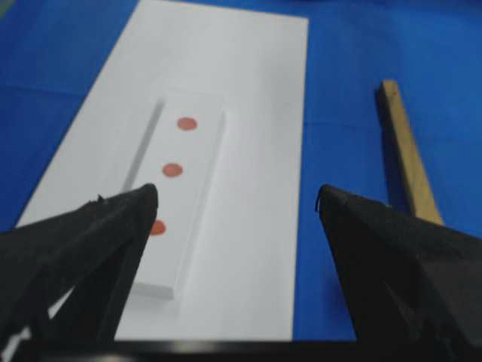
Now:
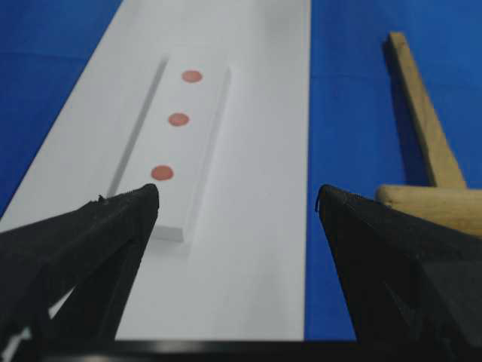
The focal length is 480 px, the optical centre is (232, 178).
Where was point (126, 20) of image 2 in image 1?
[123, 57]
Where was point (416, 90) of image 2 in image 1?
[405, 143]
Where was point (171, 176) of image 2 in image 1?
[163, 231]
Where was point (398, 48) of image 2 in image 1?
[389, 97]
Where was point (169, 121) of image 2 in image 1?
[163, 171]
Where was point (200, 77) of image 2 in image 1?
[195, 125]
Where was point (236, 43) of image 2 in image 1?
[231, 86]
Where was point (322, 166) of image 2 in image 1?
[312, 220]
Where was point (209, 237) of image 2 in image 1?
[199, 293]
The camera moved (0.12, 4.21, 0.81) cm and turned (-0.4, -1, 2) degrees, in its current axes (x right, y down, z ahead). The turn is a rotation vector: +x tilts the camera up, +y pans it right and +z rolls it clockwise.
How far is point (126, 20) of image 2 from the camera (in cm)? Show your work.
Match in image 1: (123, 57)
Lens distortion: small
Corrected for the turn = (123, 57) rotated by (0.4, 1, -2) degrees = (127, 58)
Shift in y = 58 - 20 = 38 px
Pixels from centre = 58 - 178 = -120 px
Depth = (focal length · move down - pixels from centre · move ahead) / shift = (480 · 4.21 - (-120) · 0.81) / 38 = (2020.8 - (-97.2)) / 38 = 2118 / 38 = 55.7 cm
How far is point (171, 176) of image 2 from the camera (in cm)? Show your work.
Match in image 1: (163, 231)
Lens distortion: small
Corrected for the turn = (163, 231) rotated by (0.4, 1, -2) degrees = (173, 230)
Shift in y = 230 - 176 = 54 px
Pixels from centre = 230 - 178 = 52 px
Depth = (focal length · move down - pixels from centre · move ahead) / shift = (480 · 4.21 - 52 · 0.81) / 54 = (2020.8 - 42.12) / 54 = 1978.68 / 54 = 36.6 cm
